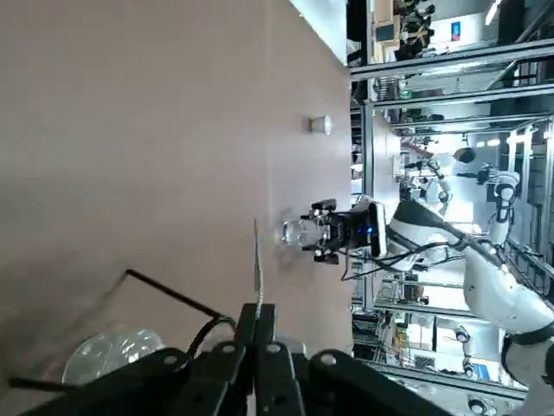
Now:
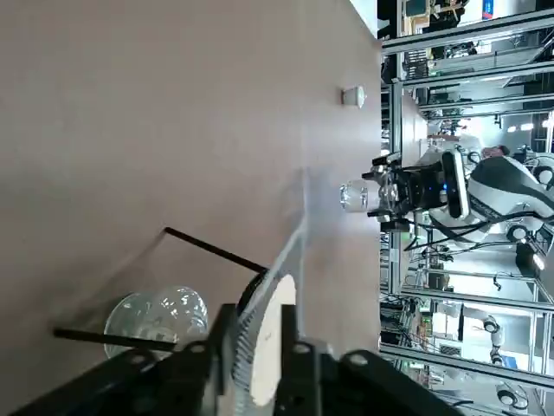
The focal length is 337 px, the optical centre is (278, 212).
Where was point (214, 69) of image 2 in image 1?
[177, 116]
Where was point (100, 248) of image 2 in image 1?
[61, 296]
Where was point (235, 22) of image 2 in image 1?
[199, 69]
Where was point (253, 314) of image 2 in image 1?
hidden
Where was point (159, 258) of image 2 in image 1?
[120, 299]
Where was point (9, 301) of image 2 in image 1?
out of view
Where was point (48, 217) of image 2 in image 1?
[8, 273]
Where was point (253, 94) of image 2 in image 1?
[217, 133]
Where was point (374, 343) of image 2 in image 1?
hidden
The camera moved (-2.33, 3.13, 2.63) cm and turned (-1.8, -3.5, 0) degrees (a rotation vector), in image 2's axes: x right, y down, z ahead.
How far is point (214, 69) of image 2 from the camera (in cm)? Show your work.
Match in image 1: (177, 116)
Lens distortion: small
With the camera's turn undone = (177, 116) rotated by (1.8, 3.5, 0) degrees = (198, 106)
Shift in y = 106 - 69 = 37 px
Pixels from centre = 106 - 212 = -106 px
Depth = (focal length * move down - pixels from centre * move ahead) / shift = (337 * 3.13 - (-106) * 2.63) / 37 = (1054.81 - (-278.78)) / 37 = 1333.59 / 37 = 36.0 cm
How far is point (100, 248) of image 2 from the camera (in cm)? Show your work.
Match in image 1: (61, 296)
Lens distortion: small
With the camera's turn undone = (61, 296) rotated by (1.8, 3.5, 0) degrees = (90, 282)
Shift in y = 282 - 248 = 34 px
Pixels from centre = 282 - 212 = 70 px
Depth = (focal length * move down - pixels from centre * move ahead) / shift = (337 * 3.13 - 70 * 2.63) / 34 = (1054.81 - 184.1) / 34 = 870.71 / 34 = 25.6 cm
